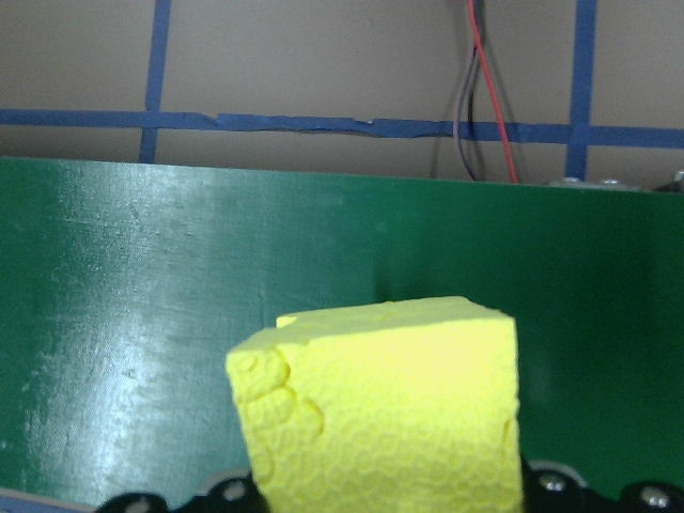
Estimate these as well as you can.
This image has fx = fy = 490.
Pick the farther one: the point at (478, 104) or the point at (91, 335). The point at (478, 104).
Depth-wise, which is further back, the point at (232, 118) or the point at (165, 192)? The point at (232, 118).
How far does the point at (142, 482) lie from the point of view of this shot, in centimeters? 20.5 cm.
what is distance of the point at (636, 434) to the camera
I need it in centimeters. 17.7 cm.
